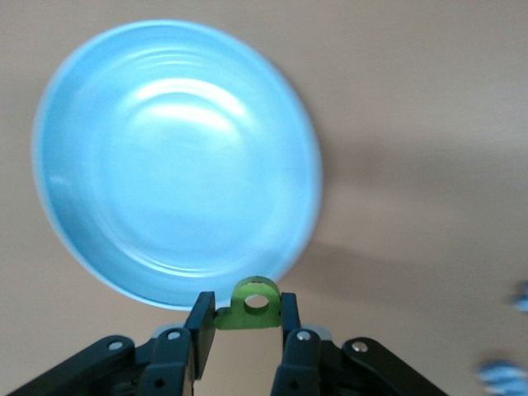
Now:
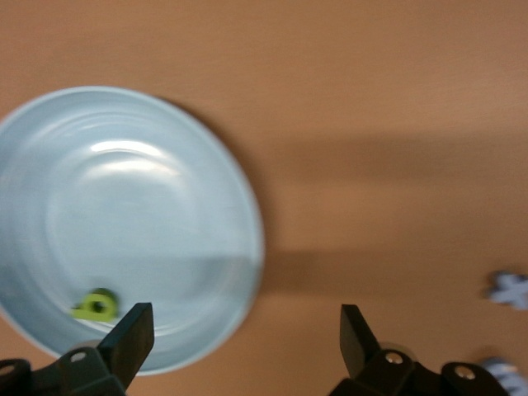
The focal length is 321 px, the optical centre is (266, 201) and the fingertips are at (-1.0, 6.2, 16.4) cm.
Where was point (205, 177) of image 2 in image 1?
[267, 134]
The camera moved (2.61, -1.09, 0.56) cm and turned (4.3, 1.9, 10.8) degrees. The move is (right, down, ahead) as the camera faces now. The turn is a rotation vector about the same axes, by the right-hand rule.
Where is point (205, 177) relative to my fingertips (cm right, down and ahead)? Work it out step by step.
Match in image 1: (267, 134)
Lens distortion: small
With the camera's turn undone = (267, 134) rotated by (-4.3, -1.9, -10.8) degrees = (246, 161)
Parallax in x = 246 - 205 = 41 px
Pixels from centre = 246 - 266 = -20 px
Depth = (focal length · move right - pixels from centre · move ahead) / parallax = (321 · 2.61 - (-20) · 0.56) / 41 = (837.81 - (-11.2)) / 41 = 849.01 / 41 = 20.7 cm
Right of the camera = (x - centre x) · depth / focal length = (205 - 266) · 20.7 / 321 = -3.9 cm
Down from the camera = (y - centre y) · depth / focal length = (177 - 201) · 20.7 / 321 = -1.5 cm
Offset = (right, down, depth) - fingertips = (-3.9, -1.5, 20.7) - (-1.0, 6.2, 16.4) = (-2.9, -7.7, 4.3) cm
Between the fingers? no
